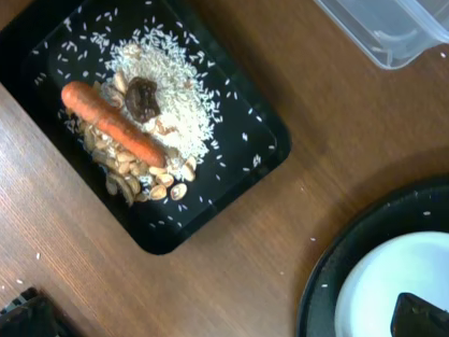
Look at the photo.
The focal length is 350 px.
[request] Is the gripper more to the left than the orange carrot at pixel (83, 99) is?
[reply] nope
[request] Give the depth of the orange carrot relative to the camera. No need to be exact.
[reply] 340mm
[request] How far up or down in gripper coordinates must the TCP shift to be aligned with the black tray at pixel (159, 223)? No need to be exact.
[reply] 130mm down
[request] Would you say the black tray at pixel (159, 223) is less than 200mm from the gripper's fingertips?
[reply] nope
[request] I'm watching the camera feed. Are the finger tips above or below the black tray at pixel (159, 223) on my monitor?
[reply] below
